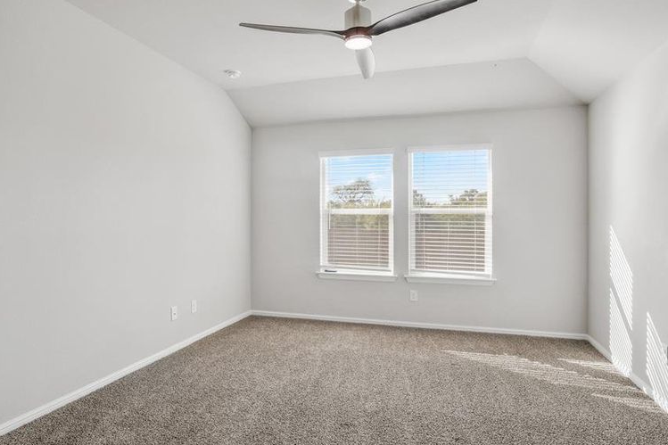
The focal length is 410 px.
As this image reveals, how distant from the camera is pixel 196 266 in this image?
13.1 ft

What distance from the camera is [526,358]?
12.1 feet

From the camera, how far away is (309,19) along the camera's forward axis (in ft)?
9.27

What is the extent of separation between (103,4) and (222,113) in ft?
6.11

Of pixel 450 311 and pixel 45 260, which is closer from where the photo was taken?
pixel 45 260

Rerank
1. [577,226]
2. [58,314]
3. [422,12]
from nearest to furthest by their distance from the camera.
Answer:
[422,12] < [58,314] < [577,226]

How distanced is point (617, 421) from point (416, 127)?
3234mm

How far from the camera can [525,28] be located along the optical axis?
309cm

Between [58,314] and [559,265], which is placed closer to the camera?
[58,314]

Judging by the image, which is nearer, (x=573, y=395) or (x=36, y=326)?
(x=36, y=326)

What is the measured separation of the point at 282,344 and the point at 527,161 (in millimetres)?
3148

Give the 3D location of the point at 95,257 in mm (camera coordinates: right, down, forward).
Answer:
(-1707, 250, 2845)

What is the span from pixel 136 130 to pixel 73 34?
778 millimetres

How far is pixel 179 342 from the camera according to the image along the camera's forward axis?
3.76 meters

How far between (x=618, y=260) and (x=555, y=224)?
0.88m

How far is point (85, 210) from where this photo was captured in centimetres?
275

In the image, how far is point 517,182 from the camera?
4.44m

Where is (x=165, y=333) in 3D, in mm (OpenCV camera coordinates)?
(-1509, 989, 3578)

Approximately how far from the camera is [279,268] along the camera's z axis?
16.7ft

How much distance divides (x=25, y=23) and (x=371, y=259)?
12.4ft

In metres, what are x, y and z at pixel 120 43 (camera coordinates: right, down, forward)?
(-1.62, -1.36, 3.02)

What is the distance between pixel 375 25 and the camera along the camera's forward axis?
2262 mm

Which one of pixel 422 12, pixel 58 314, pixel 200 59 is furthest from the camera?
pixel 200 59
